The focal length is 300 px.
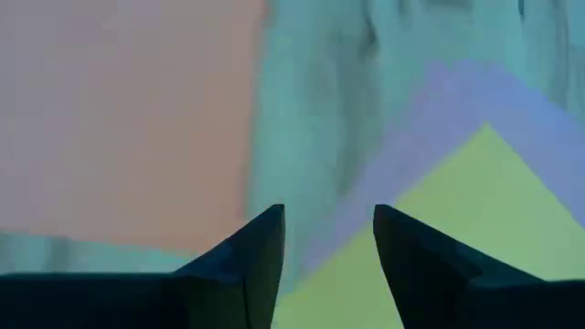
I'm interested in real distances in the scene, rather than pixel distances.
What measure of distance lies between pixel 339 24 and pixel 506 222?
0.221 meters

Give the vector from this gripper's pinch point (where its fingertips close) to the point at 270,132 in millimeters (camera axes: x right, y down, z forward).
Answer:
(-31, -48, 134)

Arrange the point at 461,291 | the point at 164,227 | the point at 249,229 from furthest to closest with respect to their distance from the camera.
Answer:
the point at 164,227 > the point at 249,229 > the point at 461,291

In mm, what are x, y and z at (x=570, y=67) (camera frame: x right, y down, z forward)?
(249, -91, 265)

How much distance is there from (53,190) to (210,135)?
0.129m

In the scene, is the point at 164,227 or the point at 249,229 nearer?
the point at 249,229

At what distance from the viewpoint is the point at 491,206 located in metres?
0.245

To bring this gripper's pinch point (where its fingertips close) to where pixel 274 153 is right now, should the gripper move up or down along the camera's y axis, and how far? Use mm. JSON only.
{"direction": "up", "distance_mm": 31}

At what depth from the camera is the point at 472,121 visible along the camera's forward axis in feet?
0.835

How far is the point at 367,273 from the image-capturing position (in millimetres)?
231

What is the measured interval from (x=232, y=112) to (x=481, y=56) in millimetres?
226

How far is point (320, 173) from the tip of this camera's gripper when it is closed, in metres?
0.133

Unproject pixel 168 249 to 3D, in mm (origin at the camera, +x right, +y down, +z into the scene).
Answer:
(-98, 64, 228)

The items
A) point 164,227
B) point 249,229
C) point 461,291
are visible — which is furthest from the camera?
point 164,227

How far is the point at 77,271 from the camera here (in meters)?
0.222

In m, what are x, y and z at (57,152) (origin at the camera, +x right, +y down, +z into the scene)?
(-0.189, -0.012, 0.233)

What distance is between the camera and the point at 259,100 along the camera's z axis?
24.7 centimetres

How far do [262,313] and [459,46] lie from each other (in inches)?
11.24

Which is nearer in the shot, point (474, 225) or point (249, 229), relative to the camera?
point (249, 229)

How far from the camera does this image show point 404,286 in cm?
7.0

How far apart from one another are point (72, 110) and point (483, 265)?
0.290 m

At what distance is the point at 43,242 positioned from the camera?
22.3cm

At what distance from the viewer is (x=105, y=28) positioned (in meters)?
0.249

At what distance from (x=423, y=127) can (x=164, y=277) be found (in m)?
0.254

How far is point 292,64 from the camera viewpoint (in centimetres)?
25.2

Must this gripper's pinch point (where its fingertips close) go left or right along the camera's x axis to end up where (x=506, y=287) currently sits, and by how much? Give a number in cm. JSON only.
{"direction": "right", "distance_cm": 2.1}
